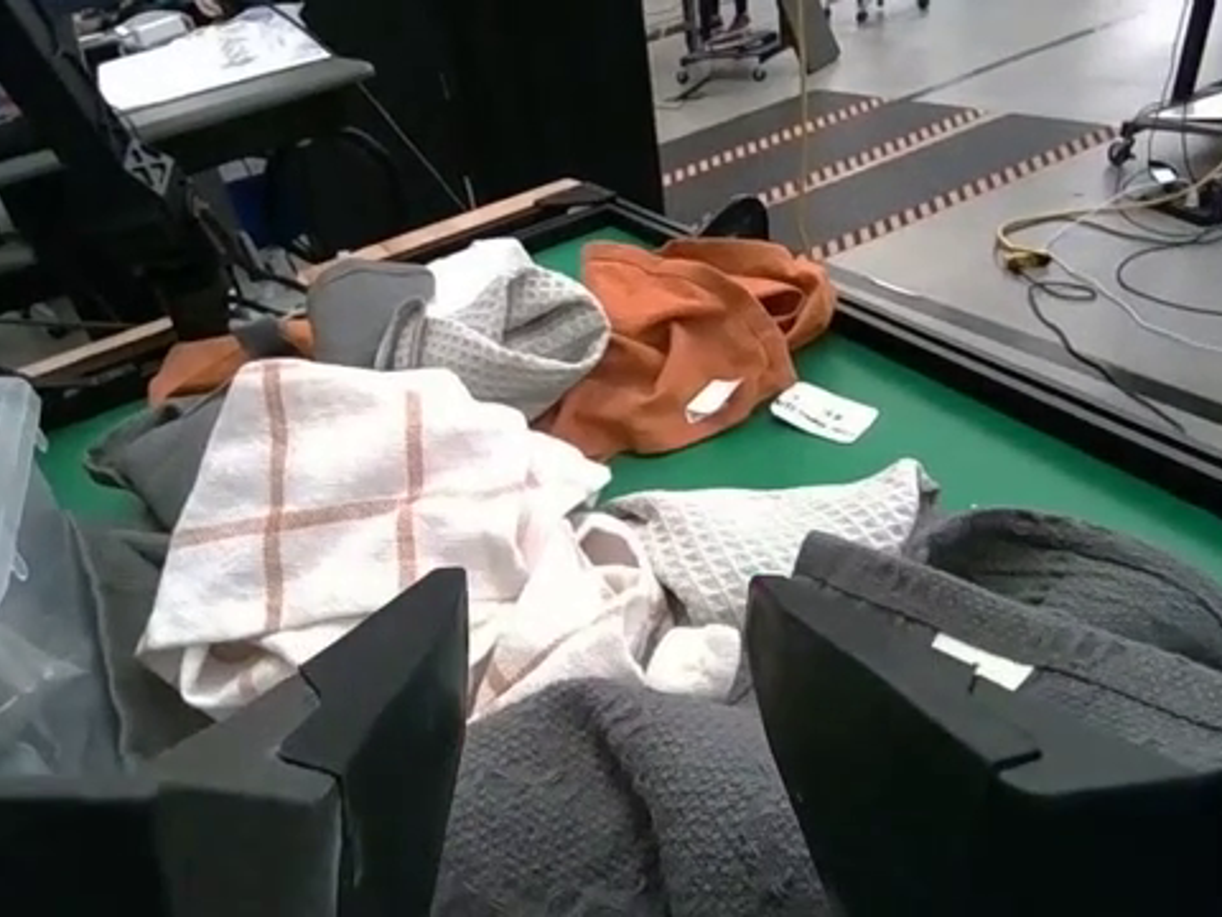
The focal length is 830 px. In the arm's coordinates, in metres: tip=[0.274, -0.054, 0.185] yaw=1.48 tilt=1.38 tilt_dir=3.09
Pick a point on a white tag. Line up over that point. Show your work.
White tag: at (826, 416)
Spot straight below the gripper: (660, 808)
Gap right in the picture ≈ 0.113 m
Gap up in the picture ≈ 0.315 m
Picture right, in the arm's axes = (cos(yaw), sin(yaw)) = (cos(1.48), sin(1.48)) = (0.091, 0.996)
Picture up, in the arm's axes = (-sin(yaw), cos(yaw)) = (-0.996, 0.091)
Move = gap right · picture right + gap up · picture up = 0.113 · (0.091, 0.996) + 0.315 · (-0.996, 0.091) = (-0.303, 0.141) m
New position = tip + move = (0.274, -0.054) + (-0.303, 0.141) = (-0.029, 0.087) m
Distance to move = √((-0.303)² + 0.141²) = 0.334 m
Already lined up (within 0.02 m)? 0.334 ≥ 0.02, so no
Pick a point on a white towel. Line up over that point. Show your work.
White towel: at (380, 480)
Spot straight below the gripper: (660, 808)
Gap right in the picture ≈ -0.092 m
Gap up in the picture ≈ 0.185 m
Picture right, in the arm's axes = (cos(yaw), sin(yaw)) = (cos(1.48), sin(1.48)) = (0.091, 0.996)
Picture up, in the arm's axes = (-sin(yaw), cos(yaw)) = (-0.996, 0.091)
Move = gap right · picture right + gap up · picture up = -0.092 · (0.091, 0.996) + 0.185 · (-0.996, 0.091) = (-0.193, -0.075) m
New position = tip + move = (0.274, -0.054) + (-0.193, -0.075) = (0.081, -0.129) m
Distance to move = √((-0.193)² + (-0.075)²) = 0.207 m
Already lined up (within 0.02 m)? 0.207 ≥ 0.02, so no
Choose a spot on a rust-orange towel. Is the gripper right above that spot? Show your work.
Rust-orange towel: at (719, 304)
Spot straight below the gripper: (660, 808)
Gap right in the picture ≈ 0.069 m
Gap up in the picture ≈ 0.368 m
Picture right, in the arm's axes = (cos(yaw), sin(yaw)) = (cos(1.48), sin(1.48)) = (0.091, 0.996)
Picture up, in the arm's axes = (-sin(yaw), cos(yaw)) = (-0.996, 0.091)
Move = gap right · picture right + gap up · picture up = 0.069 · (0.091, 0.996) + 0.368 · (-0.996, 0.091) = (-0.360, 0.102) m
New position = tip + move = (0.274, -0.054) + (-0.360, 0.102) = (-0.086, 0.048) m
Distance to move = √((-0.360)² + 0.102²) = 0.374 m
Lined up (within 0.02 m)? 0.374 ≥ 0.02, so no
